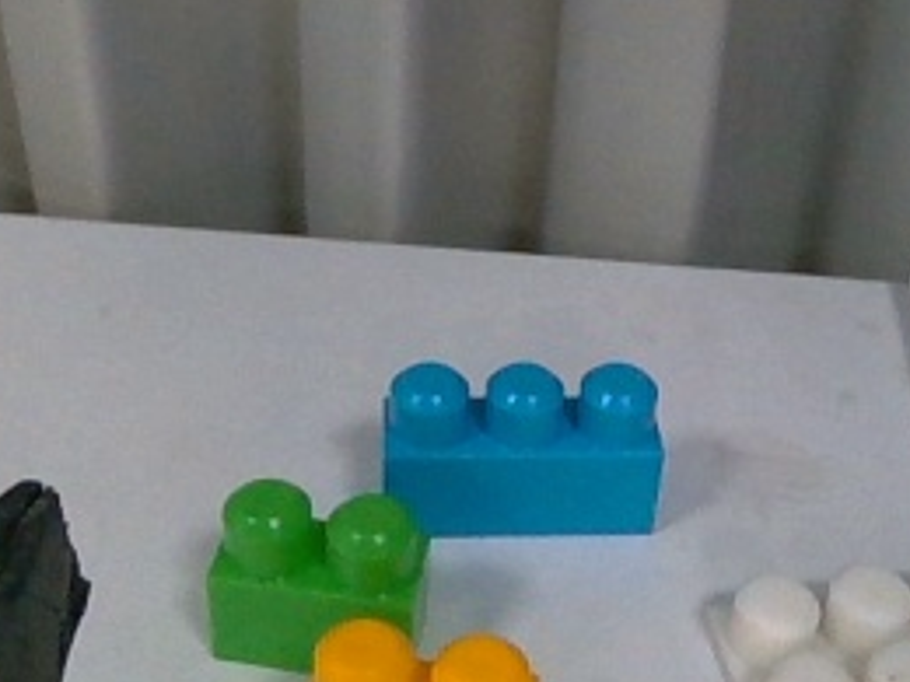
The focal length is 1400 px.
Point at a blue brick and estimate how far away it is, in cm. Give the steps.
Location: (519, 456)
Opposite edges: (386, 449), (663, 449)
Size in the image = 663 - 386 = 277 px
Actual size ≈ 9.5 cm
Distance = focal length × actual size / size in the image = 1400 × 9.5 / 277 = 48.0 cm
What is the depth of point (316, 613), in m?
0.42
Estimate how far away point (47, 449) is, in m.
0.53
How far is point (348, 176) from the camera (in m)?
0.69
